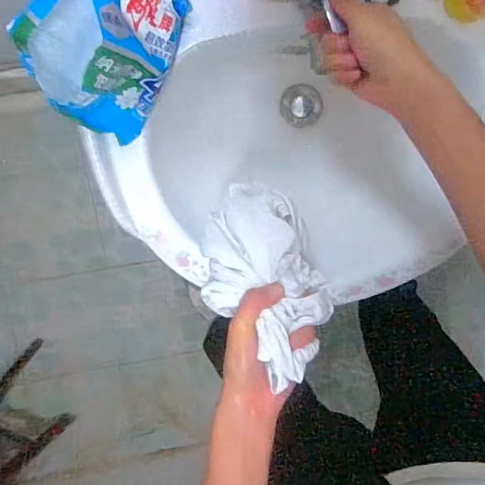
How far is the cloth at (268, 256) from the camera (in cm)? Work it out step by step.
Edge pixels: (227, 190), (303, 379)
Real size: about 19.6 cm
Size in pixels = sqrt((303 - 227)^2 + (379 - 190)^2) = 204 px
Focal length: about 450 px
Depth = focal length * real size / size in pixels = 450 * 19.6 / 204 = 43.2 cm
